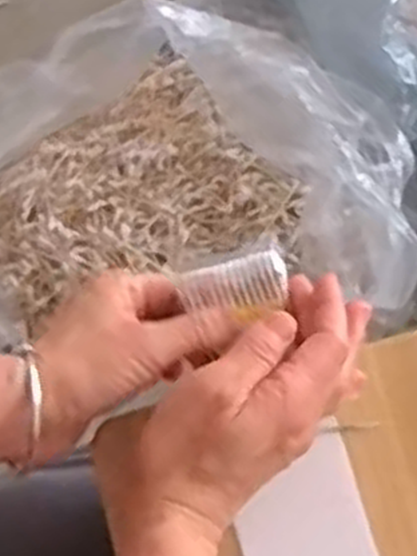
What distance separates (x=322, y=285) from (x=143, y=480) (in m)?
0.12

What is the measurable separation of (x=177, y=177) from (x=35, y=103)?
154 millimetres

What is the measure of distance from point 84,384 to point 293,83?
0.43 metres

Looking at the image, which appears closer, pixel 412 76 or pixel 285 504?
pixel 285 504

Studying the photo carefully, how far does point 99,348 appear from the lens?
440mm

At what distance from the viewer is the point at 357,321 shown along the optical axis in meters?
0.47

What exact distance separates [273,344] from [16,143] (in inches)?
21.48

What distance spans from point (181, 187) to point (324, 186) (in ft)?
0.44

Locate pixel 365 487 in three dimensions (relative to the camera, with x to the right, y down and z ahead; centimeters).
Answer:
(7.7, 10.0, 48.1)

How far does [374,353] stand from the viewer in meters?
0.49

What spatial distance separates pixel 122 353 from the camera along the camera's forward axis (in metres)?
0.44

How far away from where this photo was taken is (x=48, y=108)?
904mm

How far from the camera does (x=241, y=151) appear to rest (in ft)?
2.82

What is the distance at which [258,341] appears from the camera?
1.417 ft

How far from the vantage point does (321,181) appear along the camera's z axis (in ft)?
2.71

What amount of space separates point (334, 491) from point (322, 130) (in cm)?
36.7

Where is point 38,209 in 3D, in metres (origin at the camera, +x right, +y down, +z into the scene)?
(-0.156, -0.064, 0.880)

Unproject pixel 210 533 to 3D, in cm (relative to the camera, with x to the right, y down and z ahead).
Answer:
(0.1, 10.7, 42.4)

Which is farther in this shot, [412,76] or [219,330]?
[412,76]

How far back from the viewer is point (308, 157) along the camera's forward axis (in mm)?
792

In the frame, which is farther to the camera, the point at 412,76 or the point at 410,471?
the point at 412,76
